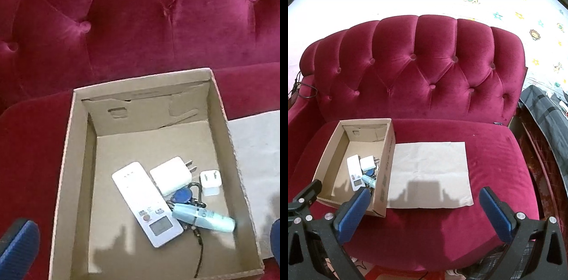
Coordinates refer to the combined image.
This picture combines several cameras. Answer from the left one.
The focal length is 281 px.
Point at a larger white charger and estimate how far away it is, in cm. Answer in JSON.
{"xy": [171, 175], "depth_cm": 40.6}
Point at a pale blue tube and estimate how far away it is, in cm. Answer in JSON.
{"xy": [203, 216], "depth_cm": 35.6}
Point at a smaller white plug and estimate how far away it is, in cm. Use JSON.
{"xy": [209, 181], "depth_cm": 38.7}
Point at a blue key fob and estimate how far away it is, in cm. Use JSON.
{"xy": [182, 196], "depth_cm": 39.9}
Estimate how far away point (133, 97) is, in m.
0.44
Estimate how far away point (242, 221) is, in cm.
31.6
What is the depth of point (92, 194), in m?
0.43
